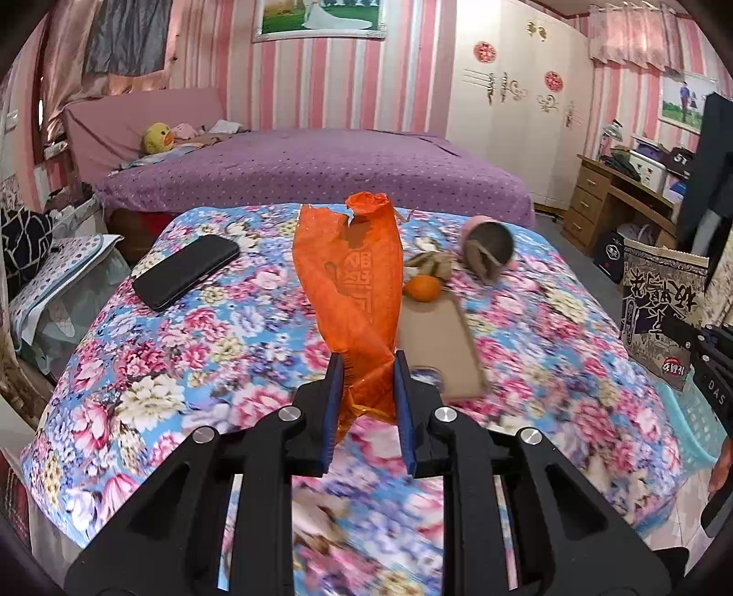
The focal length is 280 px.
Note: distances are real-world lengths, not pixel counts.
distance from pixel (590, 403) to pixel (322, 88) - 301.6 centimeters
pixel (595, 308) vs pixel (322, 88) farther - Pixel (322, 88)
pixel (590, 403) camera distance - 20.0 centimeters
